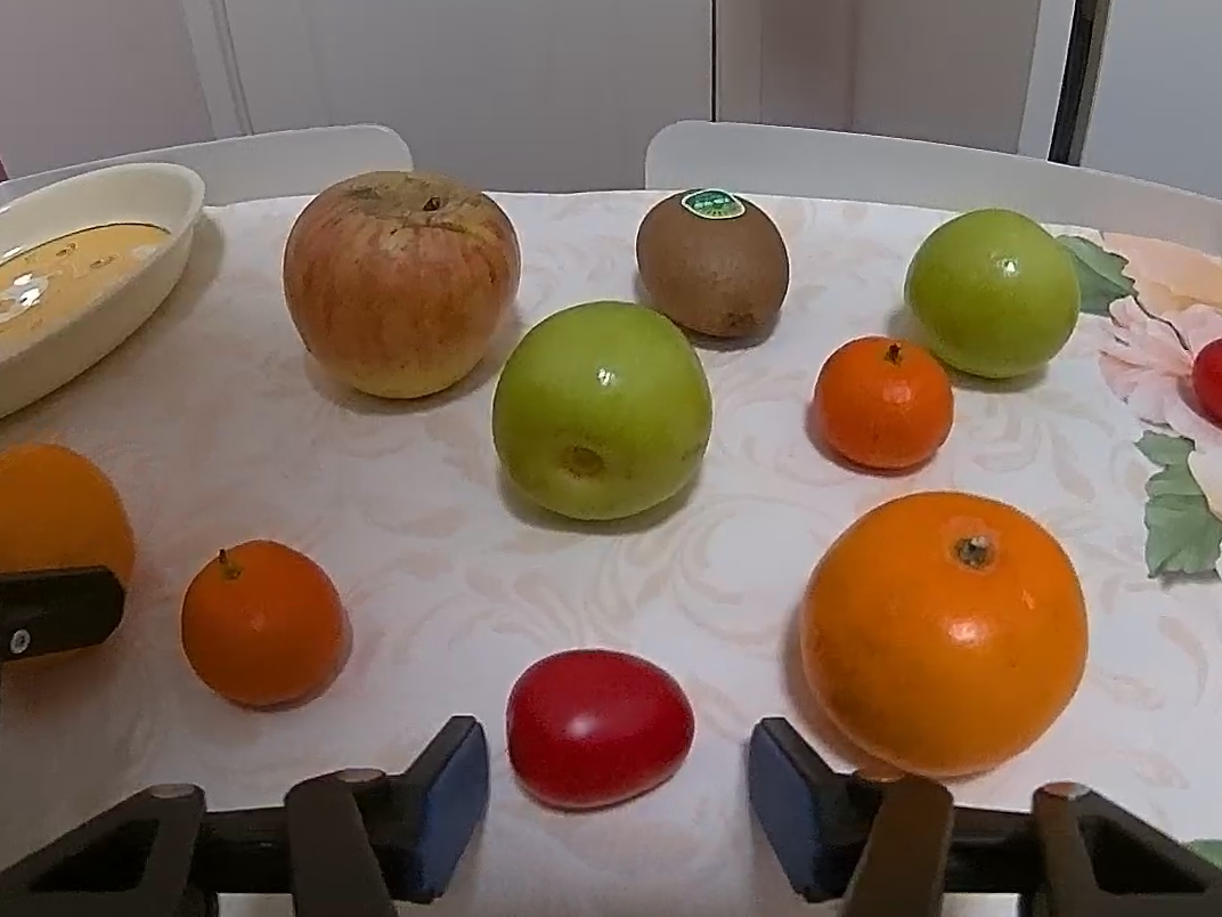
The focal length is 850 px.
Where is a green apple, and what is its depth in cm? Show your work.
Position in the image: (603, 412)
Endpoints: (493, 411), (711, 411)
Size in the image = 711 − 493 = 218 px
Actual size ≈ 5.2 cm
Depth = focal length × actual size / size in the image = 850 × 5.2 / 218 = 20.3 cm
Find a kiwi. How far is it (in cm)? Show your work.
Position in the image: (711, 252)
Endpoints: (638, 264), (788, 264)
Size in the image = 788 − 638 = 150 px
Actual size ≈ 4.8 cm
Depth = focal length × actual size / size in the image = 850 × 4.8 / 150 = 27.2 cm
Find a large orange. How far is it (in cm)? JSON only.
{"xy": [945, 623], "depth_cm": 14.2}
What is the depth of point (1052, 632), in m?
0.141
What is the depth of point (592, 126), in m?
1.153
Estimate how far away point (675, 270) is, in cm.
25.9
